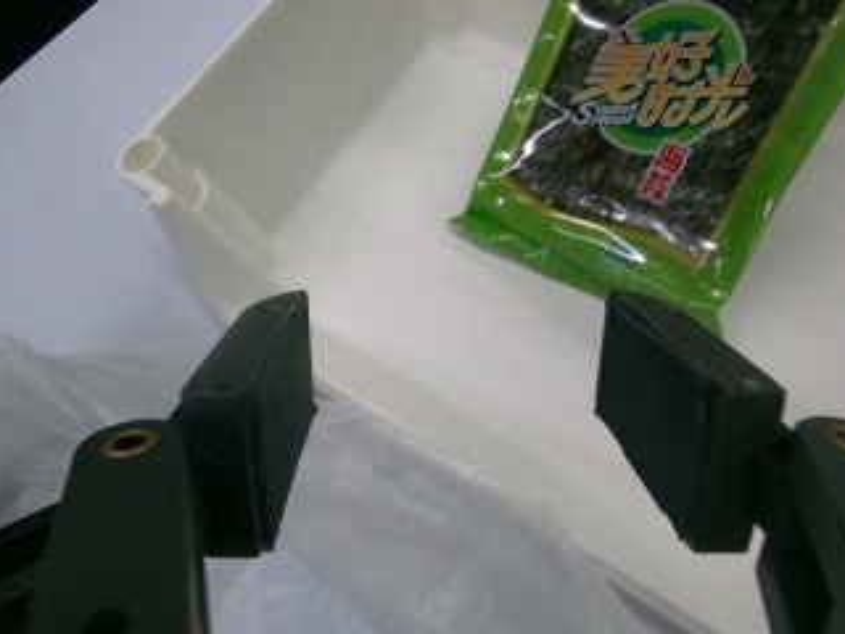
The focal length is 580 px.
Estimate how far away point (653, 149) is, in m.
0.199
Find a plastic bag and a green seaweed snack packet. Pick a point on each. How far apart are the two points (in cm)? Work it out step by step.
Plastic bag: at (418, 550), depth ≈ 19.6 cm
Green seaweed snack packet: at (679, 93), depth ≈ 19.4 cm
Offset across the image ≈ 17.9 cm
Depth offset = 19.6 - 19.4 = 0.2 cm
Distance = √(offset across the image² + depth offset²) = √(17.9² + 0.2²) = 17.9 cm
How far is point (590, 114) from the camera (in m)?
0.213
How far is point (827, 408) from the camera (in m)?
0.186
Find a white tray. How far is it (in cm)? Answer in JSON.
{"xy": [302, 165], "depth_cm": 26.7}
